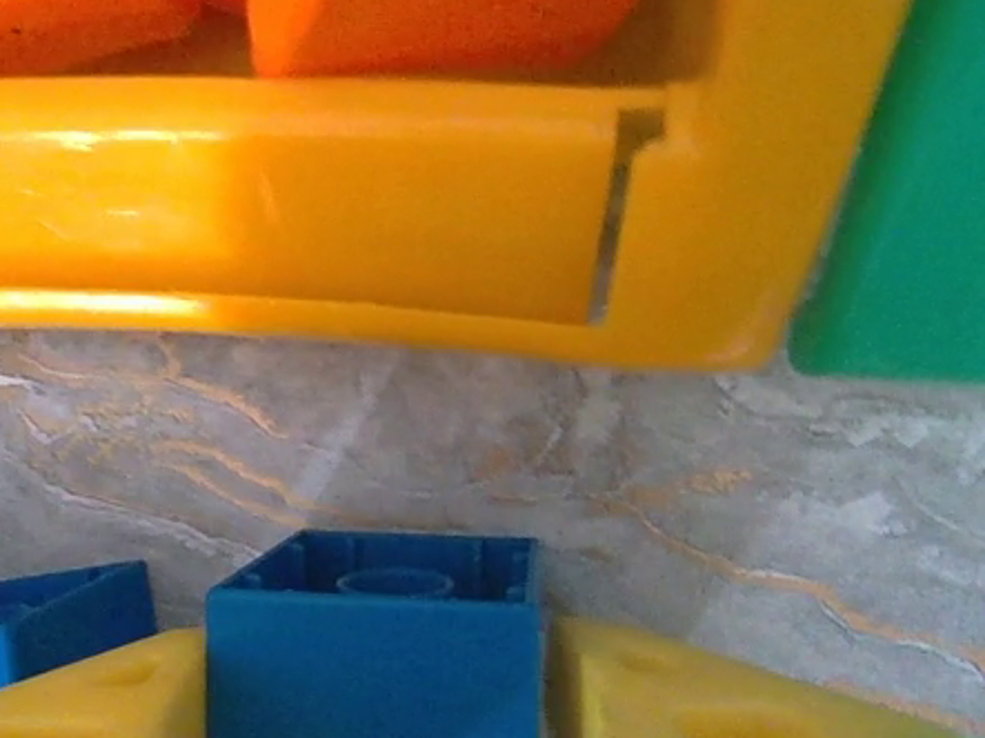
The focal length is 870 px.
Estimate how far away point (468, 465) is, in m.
0.110
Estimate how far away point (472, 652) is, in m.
0.081
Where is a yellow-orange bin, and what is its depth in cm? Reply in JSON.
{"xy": [625, 212], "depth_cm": 6.6}
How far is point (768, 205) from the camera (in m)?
0.062
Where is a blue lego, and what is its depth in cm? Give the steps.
Location: (372, 656)
Opposite edges: (210, 700), (539, 700)
Apparent span = 539 − 210 = 329 px
Actual span ≈ 3.2 cm
Distance = focal length × actual span ÷ apparent span = 870 × 3.2 ÷ 329 = 8.5 cm
